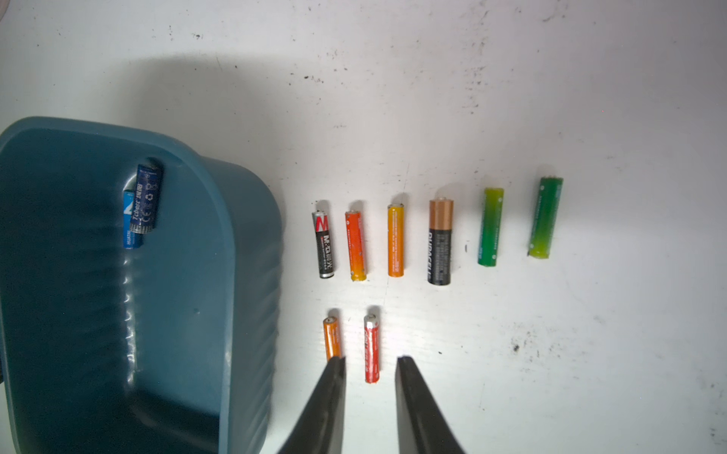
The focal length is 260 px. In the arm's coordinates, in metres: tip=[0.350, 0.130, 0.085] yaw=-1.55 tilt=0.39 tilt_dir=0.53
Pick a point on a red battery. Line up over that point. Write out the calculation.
Red battery: pixel (369, 320)
Going straight down, the gripper lands at: (387, 291)
Gap right in the picture ≈ -0.010 m
Gap up in the picture ≈ -0.017 m
Picture right, in the arm's axes = (cos(yaw), sin(yaw)) = (cos(-1.55), sin(-1.55)) = (0.021, -1.000)
Picture up, in the arm's axes = (-sin(yaw), cos(yaw)) = (1.000, 0.021)
Move = gap right × picture right + gap up × picture up = -0.010 × (0.021, -1.000) + (-0.017) × (1.000, 0.021) = (-0.017, 0.010) m
Target = tip + move = (0.350, 0.130) + (-0.017, 0.010) = (0.333, 0.140) m
Length of the move = √((-0.017)² + 0.010²) = 0.01972 m
Lined up before the move (within 0.02 m)? 0.01972 < 0.02, so yes
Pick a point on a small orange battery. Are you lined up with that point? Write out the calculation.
Small orange battery: pixel (354, 229)
Going straight down, the gripper lands at: (387, 291)
Gap right in the picture ≈ -0.021 m
Gap up in the picture ≈ 0.040 m
Picture right, in the arm's axes = (cos(yaw), sin(yaw)) = (cos(-1.55), sin(-1.55)) = (0.021, -1.000)
Picture up, in the arm's axes = (-sin(yaw), cos(yaw)) = (1.000, 0.021)
Move = gap right × picture right + gap up × picture up = -0.021 × (0.021, -1.000) + 0.040 × (1.000, 0.021) = (0.040, 0.022) m
Target = tip + move = (0.350, 0.130) + (0.040, 0.022) = (0.390, 0.152) m
Length of the move = √(0.040² + 0.022²) = 0.046 m
Lined up (within 0.02 m)? 0.046 ≥ 0.02, so no
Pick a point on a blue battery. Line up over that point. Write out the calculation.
Blue battery: pixel (147, 174)
Going straight down, the gripper lands at: (387, 291)
Gap right in the picture ≈ -0.173 m
Gap up in the picture ≈ 0.072 m
Picture right, in the arm's axes = (cos(yaw), sin(yaw)) = (cos(-1.55), sin(-1.55)) = (0.021, -1.000)
Picture up, in the arm's axes = (-sin(yaw), cos(yaw)) = (1.000, 0.021)
Move = gap right × picture right + gap up × picture up = -0.173 × (0.021, -1.000) + 0.072 × (1.000, 0.021) = (0.068, 0.175) m
Target = tip + move = (0.350, 0.130) + (0.068, 0.175) = (0.418, 0.305) m
Length of the move = √(0.068² + 0.175²) = 0.188 m
Lined up before the move (within 0.02 m)? 0.188 ≥ 0.02, so no
